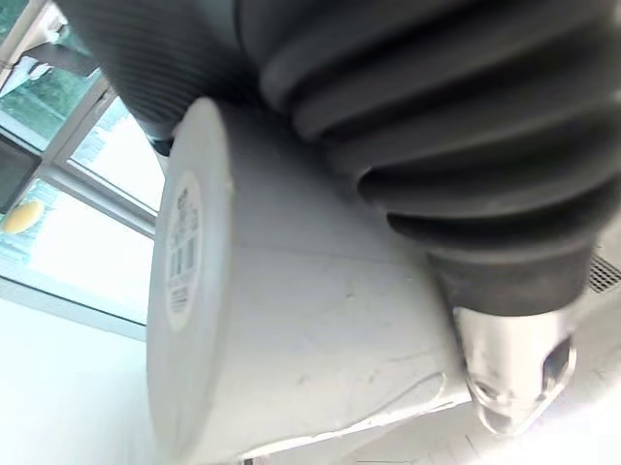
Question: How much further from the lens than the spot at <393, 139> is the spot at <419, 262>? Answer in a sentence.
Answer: Relative to the camera, the spot at <419, 262> is deeper than the spot at <393, 139> by 2.1 cm.

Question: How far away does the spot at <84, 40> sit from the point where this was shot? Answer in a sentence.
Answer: From where the picture was taken, the spot at <84, 40> is about 6.2 cm away.

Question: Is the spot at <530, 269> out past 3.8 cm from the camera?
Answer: yes

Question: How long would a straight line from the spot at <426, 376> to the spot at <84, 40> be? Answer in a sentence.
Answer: The 3D distance between the spot at <426, 376> and the spot at <84, 40> comes to 10.9 cm.

